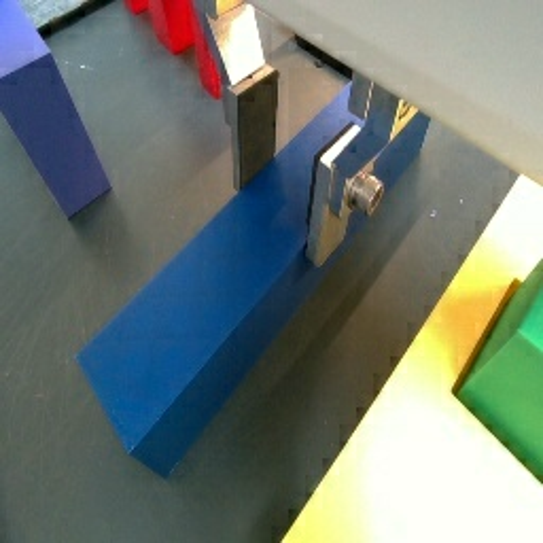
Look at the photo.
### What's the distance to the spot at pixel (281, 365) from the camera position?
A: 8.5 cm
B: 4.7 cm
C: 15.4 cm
C

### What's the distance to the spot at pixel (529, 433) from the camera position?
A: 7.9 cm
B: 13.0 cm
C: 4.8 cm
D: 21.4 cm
A

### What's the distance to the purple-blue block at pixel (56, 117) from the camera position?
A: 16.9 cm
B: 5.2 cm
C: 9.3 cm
A

